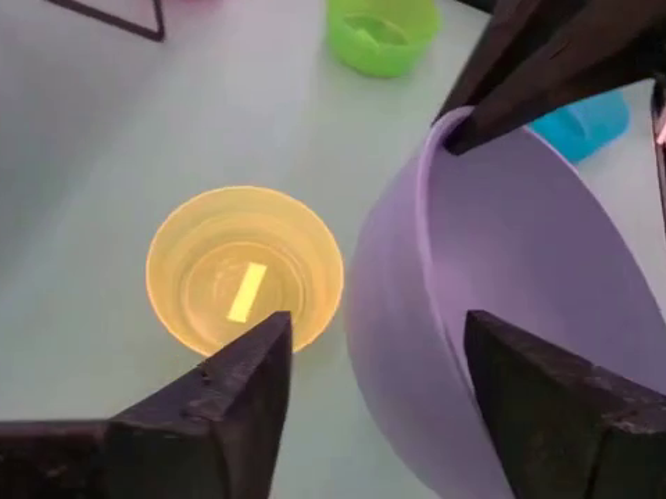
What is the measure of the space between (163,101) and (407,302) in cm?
36.5

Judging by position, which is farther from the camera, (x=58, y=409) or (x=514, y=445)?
(x=58, y=409)

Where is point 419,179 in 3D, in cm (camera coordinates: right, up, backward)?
(2.3, 1.8, -11.7)

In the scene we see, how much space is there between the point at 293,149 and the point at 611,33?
294 millimetres

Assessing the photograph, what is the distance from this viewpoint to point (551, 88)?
14.5cm

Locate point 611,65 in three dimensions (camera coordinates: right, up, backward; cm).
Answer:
(8.7, 5.7, -13.8)

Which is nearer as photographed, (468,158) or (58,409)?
(468,158)

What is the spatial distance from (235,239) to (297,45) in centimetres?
26.0

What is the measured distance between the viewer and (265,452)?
82 millimetres

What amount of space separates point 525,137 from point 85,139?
1.102ft

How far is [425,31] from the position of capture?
48.6 centimetres

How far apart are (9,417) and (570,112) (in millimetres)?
541

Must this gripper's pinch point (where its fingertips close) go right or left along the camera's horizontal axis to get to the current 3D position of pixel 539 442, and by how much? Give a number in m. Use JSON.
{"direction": "right", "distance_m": 0.023}

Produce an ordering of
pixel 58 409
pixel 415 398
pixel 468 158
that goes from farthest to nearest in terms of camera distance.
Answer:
pixel 58 409, pixel 468 158, pixel 415 398

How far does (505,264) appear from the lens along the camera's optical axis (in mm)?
200

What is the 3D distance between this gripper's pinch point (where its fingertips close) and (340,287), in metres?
0.194

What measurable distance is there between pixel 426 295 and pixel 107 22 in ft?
1.542

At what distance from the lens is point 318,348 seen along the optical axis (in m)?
0.313

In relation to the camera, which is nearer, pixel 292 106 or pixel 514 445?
pixel 514 445

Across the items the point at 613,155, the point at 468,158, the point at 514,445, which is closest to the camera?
the point at 514,445

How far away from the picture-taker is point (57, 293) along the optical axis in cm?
29.8

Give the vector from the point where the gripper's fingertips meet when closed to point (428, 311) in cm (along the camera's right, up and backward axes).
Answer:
(1.0, 0.6, 0.6)

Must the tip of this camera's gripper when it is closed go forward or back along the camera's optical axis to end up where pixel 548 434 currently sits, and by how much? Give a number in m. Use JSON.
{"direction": "back", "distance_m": 0.038}

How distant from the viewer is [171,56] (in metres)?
0.431

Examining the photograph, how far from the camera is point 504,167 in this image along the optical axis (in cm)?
18.5

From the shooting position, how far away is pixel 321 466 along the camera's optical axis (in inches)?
10.82

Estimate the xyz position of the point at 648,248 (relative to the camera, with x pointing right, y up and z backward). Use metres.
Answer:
(0.303, 0.001, -0.423)
